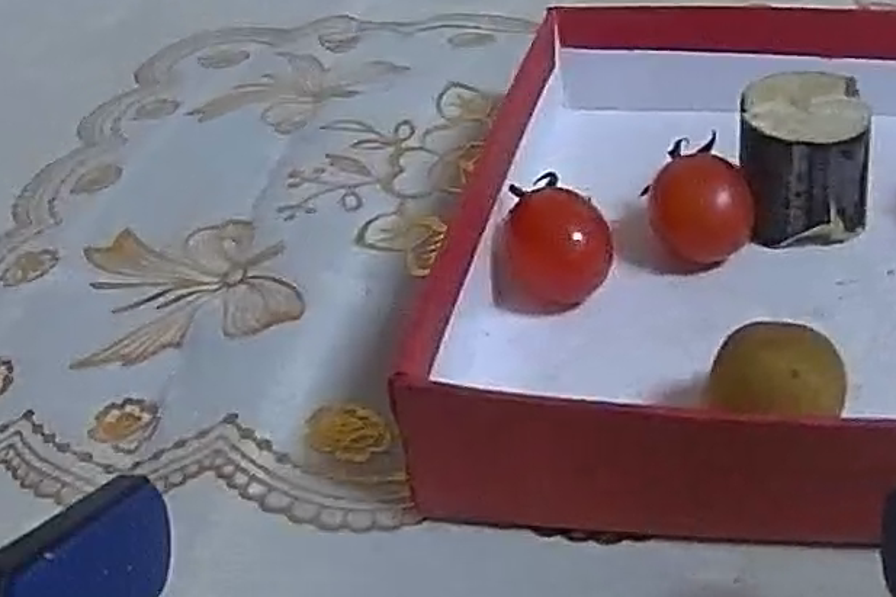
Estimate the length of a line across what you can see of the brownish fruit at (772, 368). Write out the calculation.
Real span ≈ 2.6 cm
Endpoints: (711, 363), (849, 376)
Span in the image = √((849 - 711)² + (376 - 363)²) = 139 px
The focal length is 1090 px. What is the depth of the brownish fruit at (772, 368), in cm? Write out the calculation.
Depth = focal length × real span / span in the image = 1090 × 2.6 / 139 = 20.4 cm
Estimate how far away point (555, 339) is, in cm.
24.5
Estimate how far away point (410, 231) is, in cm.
28.9
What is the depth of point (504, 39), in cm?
41.1
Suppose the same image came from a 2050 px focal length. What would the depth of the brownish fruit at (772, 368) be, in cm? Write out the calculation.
Depth = focal length × real span / span in the image = 2050 × 2.6 / 139 = 38.3 cm
